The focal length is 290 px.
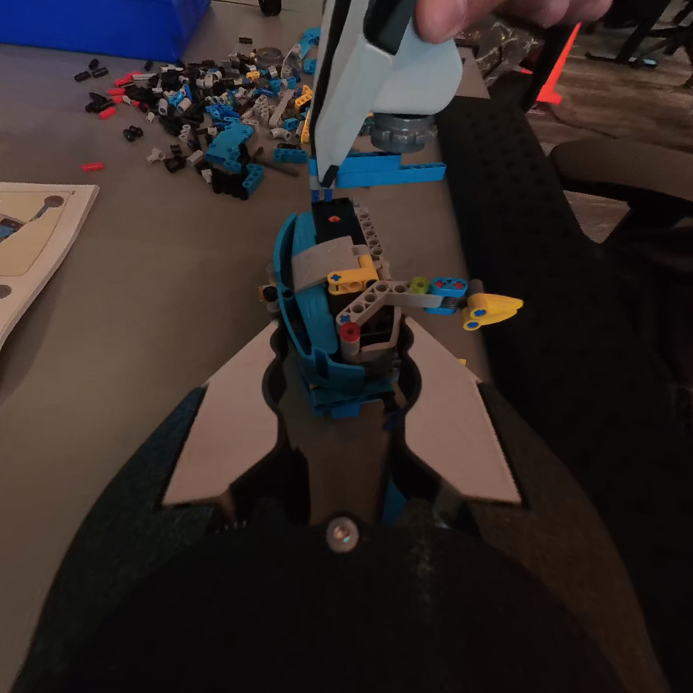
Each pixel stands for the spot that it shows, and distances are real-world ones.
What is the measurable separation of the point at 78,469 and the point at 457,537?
19.1 centimetres

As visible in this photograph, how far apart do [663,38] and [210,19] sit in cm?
401.0

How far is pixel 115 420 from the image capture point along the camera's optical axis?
0.17 m

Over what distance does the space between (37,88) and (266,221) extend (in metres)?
0.30

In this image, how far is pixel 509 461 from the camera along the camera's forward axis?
0.07 m

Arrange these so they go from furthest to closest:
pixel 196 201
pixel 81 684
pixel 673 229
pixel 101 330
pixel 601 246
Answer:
pixel 601 246 → pixel 673 229 → pixel 196 201 → pixel 101 330 → pixel 81 684

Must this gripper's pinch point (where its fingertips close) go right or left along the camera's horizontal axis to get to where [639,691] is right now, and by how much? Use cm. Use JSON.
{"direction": "right", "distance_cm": 3.9}

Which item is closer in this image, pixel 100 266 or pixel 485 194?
pixel 100 266

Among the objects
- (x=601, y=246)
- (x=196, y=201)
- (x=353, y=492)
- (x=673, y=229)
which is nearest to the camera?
(x=353, y=492)

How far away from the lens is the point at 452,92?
0.14m

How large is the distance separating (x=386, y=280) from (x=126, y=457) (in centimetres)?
16.6

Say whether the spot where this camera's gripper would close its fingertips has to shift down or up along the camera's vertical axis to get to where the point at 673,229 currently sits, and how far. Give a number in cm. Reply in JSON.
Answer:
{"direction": "up", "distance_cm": 10.3}

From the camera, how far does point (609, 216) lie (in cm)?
139.6

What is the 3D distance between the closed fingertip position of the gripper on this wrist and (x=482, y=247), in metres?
0.15

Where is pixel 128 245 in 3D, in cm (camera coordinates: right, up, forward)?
(-16.4, 7.6, 21.9)

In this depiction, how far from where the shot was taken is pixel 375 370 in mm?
131

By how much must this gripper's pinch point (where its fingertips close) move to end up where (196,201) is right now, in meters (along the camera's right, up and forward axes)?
(-0.127, 0.108, 0.093)

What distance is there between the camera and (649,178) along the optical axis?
318 mm

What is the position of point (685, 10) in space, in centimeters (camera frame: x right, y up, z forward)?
(255.6, 253.2, 219.0)

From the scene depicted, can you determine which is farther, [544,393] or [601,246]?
[601,246]

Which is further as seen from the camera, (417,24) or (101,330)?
(101,330)

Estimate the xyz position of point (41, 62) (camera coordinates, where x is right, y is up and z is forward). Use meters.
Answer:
(-0.333, 0.310, 0.318)

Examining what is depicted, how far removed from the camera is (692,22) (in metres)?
2.16

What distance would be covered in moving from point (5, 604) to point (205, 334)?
14.8cm

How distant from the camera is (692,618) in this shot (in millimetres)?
129

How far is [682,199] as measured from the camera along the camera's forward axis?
0.31 metres

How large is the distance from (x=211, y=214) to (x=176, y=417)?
8.55 inches
